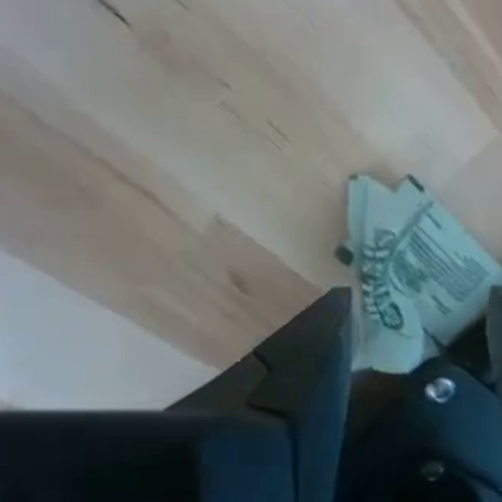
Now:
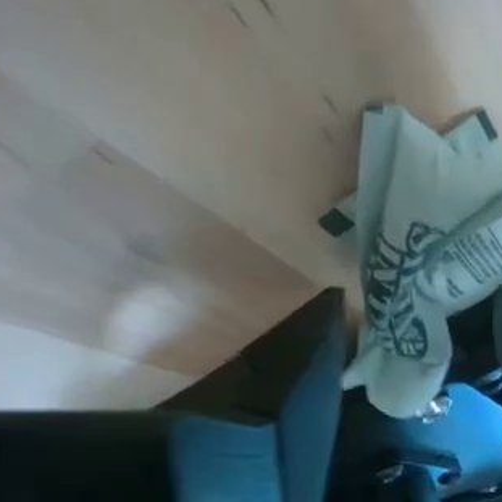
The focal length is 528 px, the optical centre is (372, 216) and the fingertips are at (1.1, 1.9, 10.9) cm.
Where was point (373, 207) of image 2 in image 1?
[359, 233]
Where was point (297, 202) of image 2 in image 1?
[316, 241]
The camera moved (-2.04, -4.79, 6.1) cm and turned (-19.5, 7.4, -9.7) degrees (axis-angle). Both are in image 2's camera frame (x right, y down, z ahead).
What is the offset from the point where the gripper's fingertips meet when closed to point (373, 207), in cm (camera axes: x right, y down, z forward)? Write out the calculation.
Same point in image 1: (359, 233)
Lens distortion: small
Corrected for the turn = (359, 233) rotated by (19.5, -7.4, 9.7) degrees = (301, 39)
Shift in y = 39 − 207 = -168 px
Pixels from centre = 39 − 216 = -177 px
Depth = (focal length × move down − pixels from centre × move ahead) / shift = (528 × (-4.79) − (-177) × 6.1) / (-168) = (-2529.12 − (-1079.7)) / (-168) = -1449.42 / (-168) = 8.6 cm
Right of the camera = (x − centre x) × depth / focal length = (373 − 372) × 8.6 / 528 = 0.0 cm
Down from the camera = (y − centre y) × depth / focal length = (207 − 216) × 8.6 / 528 = -0.1 cm
From the fingertips = (right, down, depth) − fingertips = (0.0, -0.1, 8.6) − (1.1, 1.9, 10.9) = (-1.1, -2.0, -2.3) cm
Between the fingers? no
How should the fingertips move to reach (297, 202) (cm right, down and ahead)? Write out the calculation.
Same point in image 1: (316, 241)
Lens distortion: small
Corrected for the turn = (316, 241) rotated by (19.5, -7.4, 9.7) degrees = (253, 39)
Shift in y = 39 − 202 = -163 px
Pixels from centre = 39 − 216 = -177 px
Depth = (focal length × move down − pixels from centre × move ahead) / shift = (528 × (-4.79) − (-177) × 6.1) / (-163) = (-2529.12 − (-1079.7)) / (-163) = -1449.42 / (-163) = 8.9 cm
Right of the camera = (x − centre x) × depth / focal length = (297 − 372) × 8.9 / 528 = -1.3 cm
Down from the camera = (y − centre y) × depth / focal length = (202 − 216) × 8.9 / 528 = -0.2 cm
From the fingertips = (right, down, depth) − fingertips = (-1.3, -0.2, 8.9) − (1.1, 1.9, 10.9) = (-2.4, -2.1, -2.0) cm
Between the fingers? no
